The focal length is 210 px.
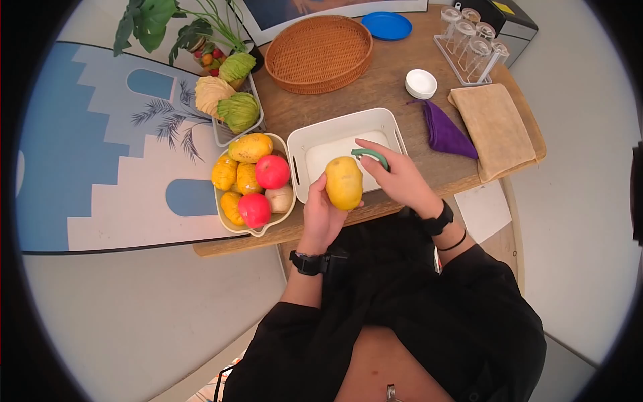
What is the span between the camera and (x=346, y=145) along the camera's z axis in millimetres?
523

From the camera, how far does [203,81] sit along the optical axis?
1.364 feet

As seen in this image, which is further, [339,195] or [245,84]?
[245,84]

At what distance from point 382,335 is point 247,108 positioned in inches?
20.50

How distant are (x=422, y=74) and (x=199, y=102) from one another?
0.616 meters

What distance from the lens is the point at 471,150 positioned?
0.448m

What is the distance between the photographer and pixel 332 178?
323 mm

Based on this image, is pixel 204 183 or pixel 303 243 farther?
pixel 204 183

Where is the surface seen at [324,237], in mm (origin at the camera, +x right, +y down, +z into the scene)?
(-15, 72, 346)

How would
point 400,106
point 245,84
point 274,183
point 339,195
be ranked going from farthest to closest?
point 245,84
point 400,106
point 274,183
point 339,195

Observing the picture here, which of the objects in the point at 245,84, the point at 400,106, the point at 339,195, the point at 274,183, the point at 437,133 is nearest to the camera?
the point at 339,195

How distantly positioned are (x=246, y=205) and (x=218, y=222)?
11.4cm

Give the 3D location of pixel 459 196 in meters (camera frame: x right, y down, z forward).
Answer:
(0.833, 0.008, 1.183)

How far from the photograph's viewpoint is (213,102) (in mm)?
433

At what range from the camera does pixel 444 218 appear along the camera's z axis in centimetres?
29.3

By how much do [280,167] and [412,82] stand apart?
0.413 m

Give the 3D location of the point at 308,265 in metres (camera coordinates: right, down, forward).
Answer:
(-0.043, 0.123, 0.344)

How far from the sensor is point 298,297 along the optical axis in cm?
34.0

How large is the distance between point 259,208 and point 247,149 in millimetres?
134

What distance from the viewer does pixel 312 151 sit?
0.525 meters

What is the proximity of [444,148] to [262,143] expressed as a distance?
445 mm

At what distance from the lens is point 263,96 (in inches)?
23.12
